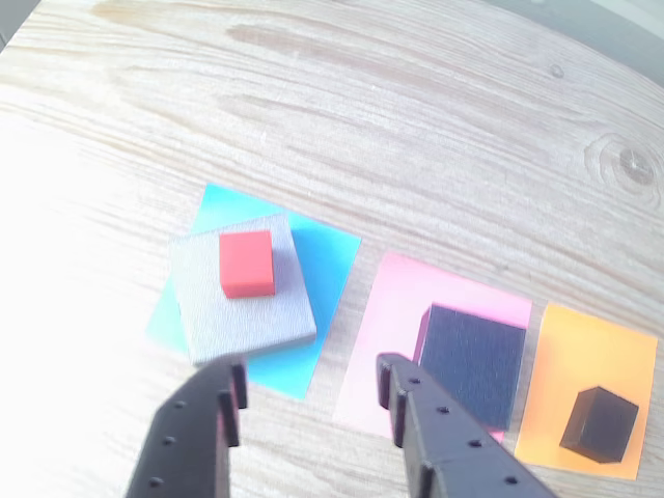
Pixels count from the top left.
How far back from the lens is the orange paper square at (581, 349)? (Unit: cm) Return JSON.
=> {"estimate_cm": 31.5}
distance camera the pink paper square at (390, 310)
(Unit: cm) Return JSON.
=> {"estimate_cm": 32.6}
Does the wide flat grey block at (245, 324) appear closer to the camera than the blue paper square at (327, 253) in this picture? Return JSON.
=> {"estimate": true}
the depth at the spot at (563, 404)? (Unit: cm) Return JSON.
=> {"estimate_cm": 29.7}
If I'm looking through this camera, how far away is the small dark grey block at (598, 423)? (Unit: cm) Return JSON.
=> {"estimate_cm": 26.9}
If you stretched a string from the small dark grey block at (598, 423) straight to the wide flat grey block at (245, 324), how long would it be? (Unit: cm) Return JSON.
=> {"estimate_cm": 26.0}
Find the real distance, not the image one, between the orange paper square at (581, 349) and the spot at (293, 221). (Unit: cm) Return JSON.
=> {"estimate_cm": 24.7}
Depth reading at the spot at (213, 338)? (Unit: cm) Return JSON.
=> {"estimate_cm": 28.7}
